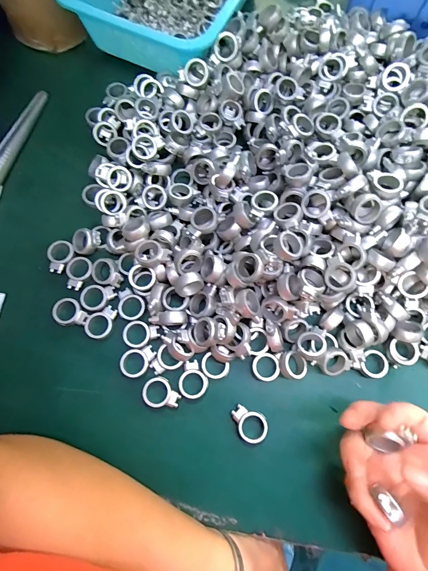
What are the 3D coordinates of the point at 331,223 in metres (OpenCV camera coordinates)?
(0.115, -0.060, 0.297)

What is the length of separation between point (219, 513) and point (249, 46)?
475 millimetres

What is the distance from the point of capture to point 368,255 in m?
0.28

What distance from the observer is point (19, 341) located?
0.30 m

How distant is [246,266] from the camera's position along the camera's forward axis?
29.6 centimetres

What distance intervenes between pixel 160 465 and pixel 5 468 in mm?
118

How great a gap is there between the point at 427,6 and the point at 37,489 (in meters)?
0.61

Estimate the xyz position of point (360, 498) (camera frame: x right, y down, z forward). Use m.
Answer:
(0.107, 0.155, 0.222)

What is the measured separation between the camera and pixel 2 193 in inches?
13.69

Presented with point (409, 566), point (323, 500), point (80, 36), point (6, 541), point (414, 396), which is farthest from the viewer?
point (80, 36)

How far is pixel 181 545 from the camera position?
22.6 cm

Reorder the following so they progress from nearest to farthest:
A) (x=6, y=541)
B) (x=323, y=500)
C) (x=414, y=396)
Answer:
(x=6, y=541) < (x=323, y=500) < (x=414, y=396)

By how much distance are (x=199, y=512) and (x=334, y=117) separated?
15.77 inches

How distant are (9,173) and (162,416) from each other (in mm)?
318

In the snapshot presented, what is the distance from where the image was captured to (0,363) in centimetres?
29.4

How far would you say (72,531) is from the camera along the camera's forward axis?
200 mm

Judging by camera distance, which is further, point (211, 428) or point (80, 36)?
point (80, 36)

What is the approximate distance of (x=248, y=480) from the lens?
10.59 inches

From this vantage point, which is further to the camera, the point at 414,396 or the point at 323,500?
the point at 414,396

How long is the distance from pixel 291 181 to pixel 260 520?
1.014 feet

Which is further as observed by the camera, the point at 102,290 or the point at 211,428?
the point at 102,290

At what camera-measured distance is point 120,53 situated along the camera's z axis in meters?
0.36

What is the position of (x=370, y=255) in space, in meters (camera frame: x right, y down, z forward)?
(0.141, -0.027, 0.274)
